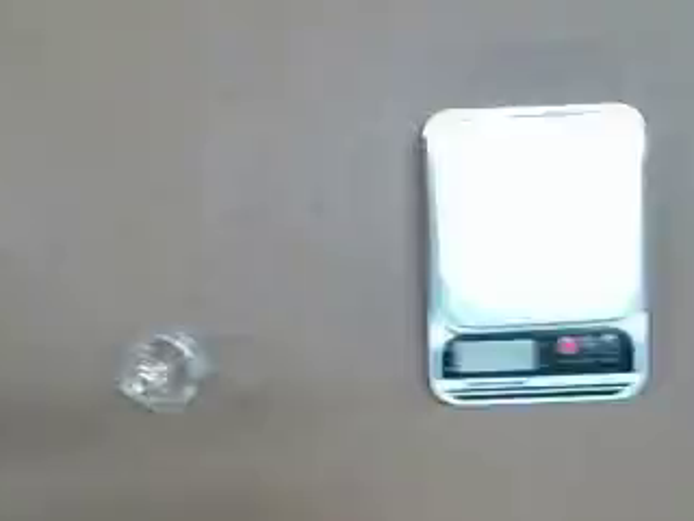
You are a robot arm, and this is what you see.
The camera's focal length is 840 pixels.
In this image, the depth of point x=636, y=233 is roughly 57.5 centimetres.
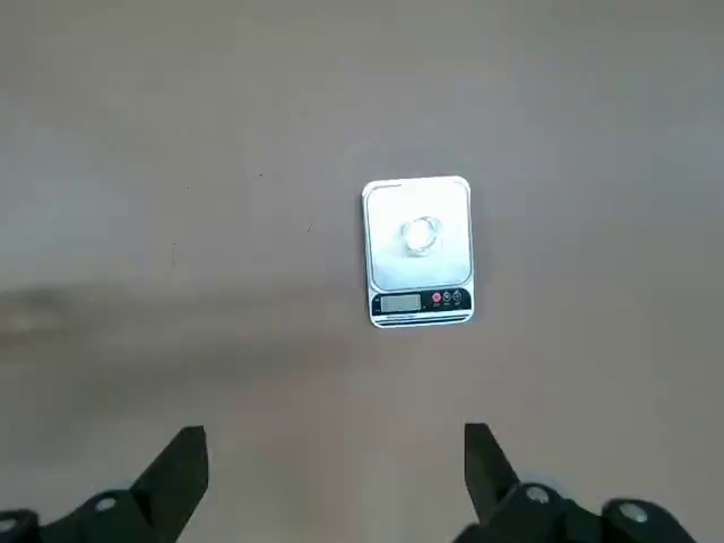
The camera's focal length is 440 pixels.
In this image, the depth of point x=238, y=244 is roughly 61.5 centimetres.
